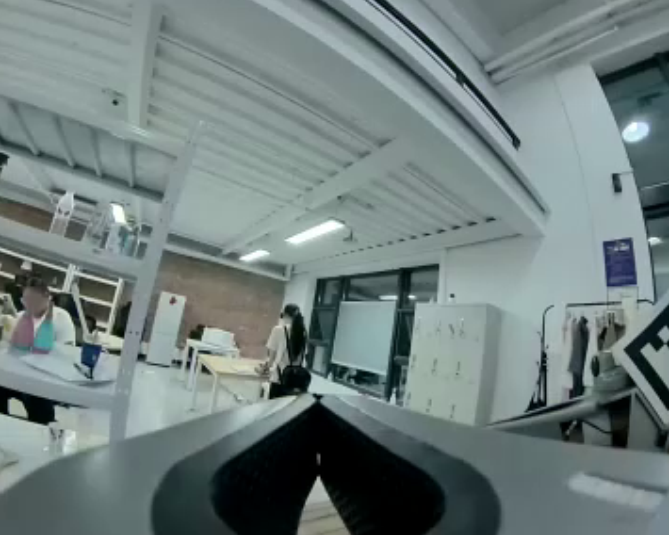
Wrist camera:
Prompt: Any idea how far pixel column 157, row 413 is from pixel column 472, row 87 in m? No need to be exact.
Response: 5.1

Prompt: More than 5.7 meters between the camera and pixel column 472, row 87? Write 1 for yes and 0 for no.
Response: 0

Prompt: What's the as-the-crow-flies distance from pixel column 447, row 394 to pixel column 338, row 166 in m? No need to be exact.
Response: 2.7

Prompt: How far apart, point to point, are pixel column 198, row 8 and pixel column 343, row 311 in m? No need to be exact.
Response: 5.1

Prompt: Report the depth value at pixel column 157, row 413. In m, please. No need to be exact.
Response: 2.8

